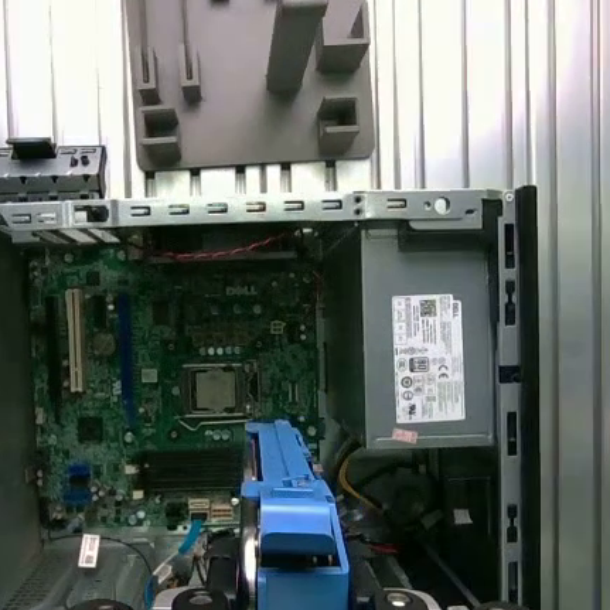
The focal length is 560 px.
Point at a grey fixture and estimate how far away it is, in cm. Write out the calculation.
Pixel: (248, 87)
Edge pixels: (133, 85), (369, 77)
Apparent size = √((369 - 133)² + (85 - 77)²) = 236 px
Actual size ≈ 20.3 cm
Depth = focal length × actual size / apparent size = 560 × 20.3 / 236 = 48.2 cm
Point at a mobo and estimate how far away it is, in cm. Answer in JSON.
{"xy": [177, 384], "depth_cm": 47.7}
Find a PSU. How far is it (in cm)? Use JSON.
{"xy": [429, 354], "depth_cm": 34.0}
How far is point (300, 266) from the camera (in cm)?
47.5
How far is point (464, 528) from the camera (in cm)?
35.0
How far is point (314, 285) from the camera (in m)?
0.477
